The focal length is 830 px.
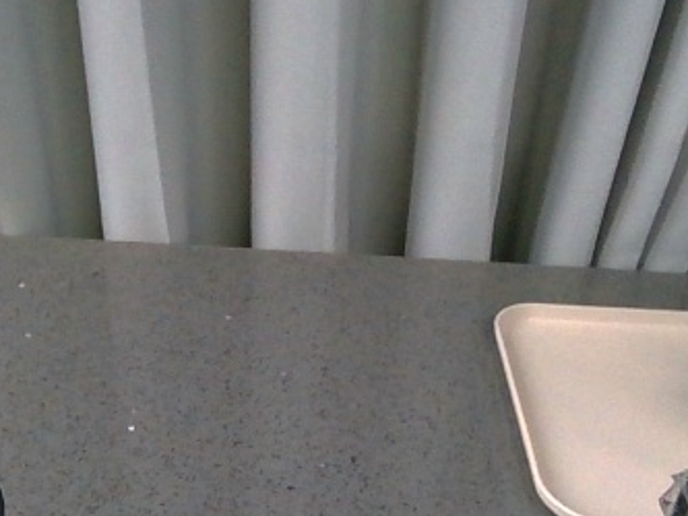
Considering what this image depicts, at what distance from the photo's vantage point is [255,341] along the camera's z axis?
57.3 centimetres

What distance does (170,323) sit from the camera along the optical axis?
0.589m

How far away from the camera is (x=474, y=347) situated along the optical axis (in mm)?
582

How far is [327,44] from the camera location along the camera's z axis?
0.609m

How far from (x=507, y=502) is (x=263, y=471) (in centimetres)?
13.2

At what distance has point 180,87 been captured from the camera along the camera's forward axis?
25.37 inches

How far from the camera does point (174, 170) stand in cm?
67.2

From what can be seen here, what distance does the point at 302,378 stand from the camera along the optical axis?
20.98 inches

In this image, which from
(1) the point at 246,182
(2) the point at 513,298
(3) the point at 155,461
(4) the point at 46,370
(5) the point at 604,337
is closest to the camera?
(3) the point at 155,461

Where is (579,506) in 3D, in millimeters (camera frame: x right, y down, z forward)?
(124, 132, 441)

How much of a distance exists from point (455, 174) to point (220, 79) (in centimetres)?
20.1

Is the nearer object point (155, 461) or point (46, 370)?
point (155, 461)

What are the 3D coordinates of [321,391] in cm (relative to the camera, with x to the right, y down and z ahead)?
(-1.5, 8.5, 52.2)

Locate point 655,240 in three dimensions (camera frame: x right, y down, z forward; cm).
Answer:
(25.0, -1.3, 69.8)

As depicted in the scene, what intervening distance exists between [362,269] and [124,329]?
207 mm

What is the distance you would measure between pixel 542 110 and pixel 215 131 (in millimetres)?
261

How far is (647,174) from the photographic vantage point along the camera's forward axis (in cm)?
65.7

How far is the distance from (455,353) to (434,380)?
38mm

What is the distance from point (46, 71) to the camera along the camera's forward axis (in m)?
0.659

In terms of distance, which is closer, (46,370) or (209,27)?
(46,370)

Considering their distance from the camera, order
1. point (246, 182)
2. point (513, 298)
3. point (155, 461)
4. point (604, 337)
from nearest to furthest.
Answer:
point (155, 461), point (604, 337), point (513, 298), point (246, 182)

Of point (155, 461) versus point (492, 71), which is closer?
point (155, 461)

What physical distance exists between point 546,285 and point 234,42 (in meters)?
0.311
